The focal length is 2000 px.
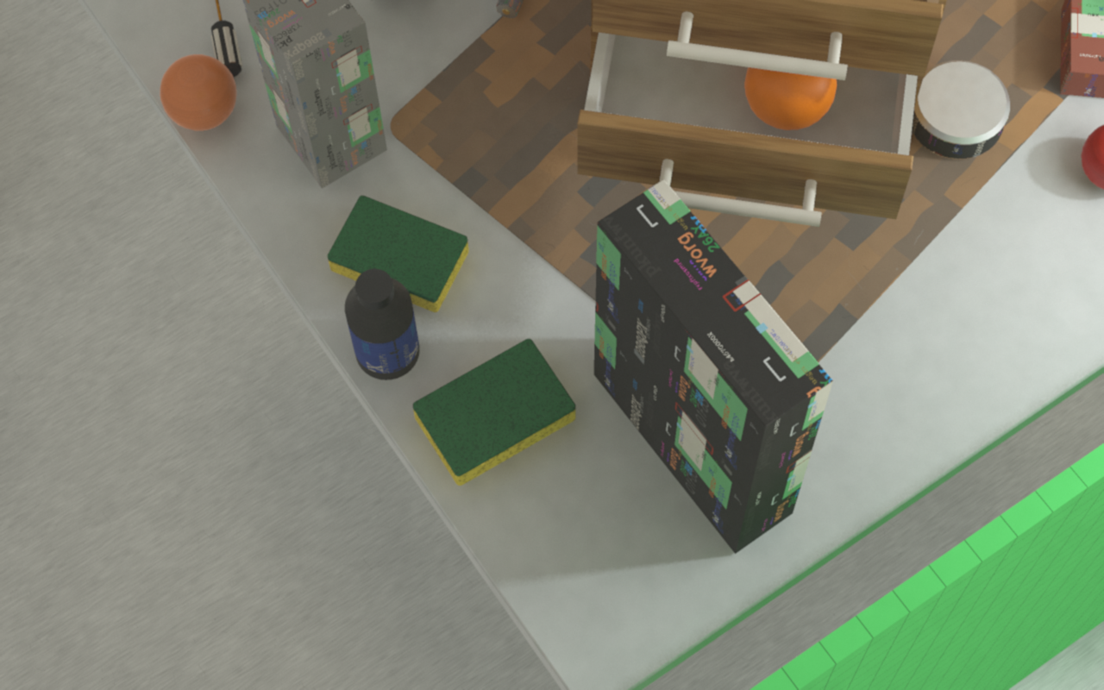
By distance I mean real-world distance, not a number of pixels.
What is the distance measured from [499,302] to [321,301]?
0.502ft

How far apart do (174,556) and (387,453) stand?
11.82 inches

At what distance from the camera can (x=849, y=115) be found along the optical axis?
154.7cm

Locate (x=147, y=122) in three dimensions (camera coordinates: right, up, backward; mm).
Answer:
(-565, 312, -2793)

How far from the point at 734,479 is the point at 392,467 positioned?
3.744 feet

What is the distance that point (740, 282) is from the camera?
55.21 inches

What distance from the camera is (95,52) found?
9.319 ft

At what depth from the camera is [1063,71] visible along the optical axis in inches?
69.95

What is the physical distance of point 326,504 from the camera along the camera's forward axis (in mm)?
2559

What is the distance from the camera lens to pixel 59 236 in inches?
107.10

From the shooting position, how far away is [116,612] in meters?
2.503

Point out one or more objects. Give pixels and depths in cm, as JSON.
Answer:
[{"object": "ball", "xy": [197, 92], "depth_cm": 172.4}, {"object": "sponge", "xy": [399, 250], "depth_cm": 169.9}]

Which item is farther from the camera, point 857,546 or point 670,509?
point 857,546

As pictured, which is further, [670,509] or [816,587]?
[816,587]

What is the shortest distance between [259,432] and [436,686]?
413mm

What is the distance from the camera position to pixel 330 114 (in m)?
1.662

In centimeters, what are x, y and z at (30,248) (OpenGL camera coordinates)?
(-70.9, 13.1, -271.3)

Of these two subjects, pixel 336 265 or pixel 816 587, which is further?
pixel 816 587
